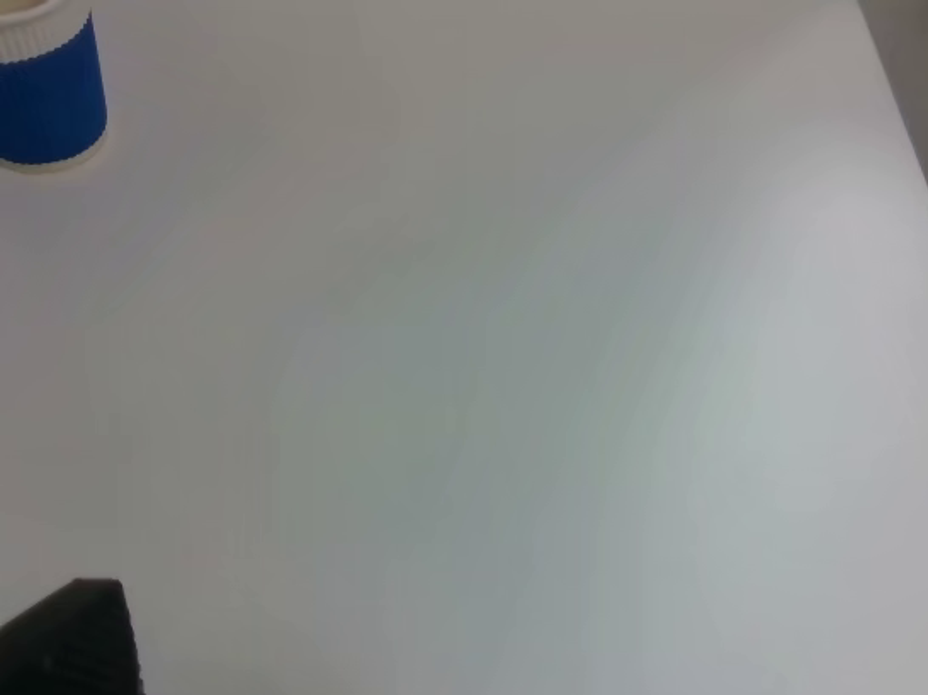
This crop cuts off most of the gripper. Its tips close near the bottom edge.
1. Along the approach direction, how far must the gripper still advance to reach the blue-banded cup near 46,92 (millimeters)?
298 millimeters.
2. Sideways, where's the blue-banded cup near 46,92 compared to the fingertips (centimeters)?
For the blue-banded cup near 46,92: 18.5 centimeters to the left.
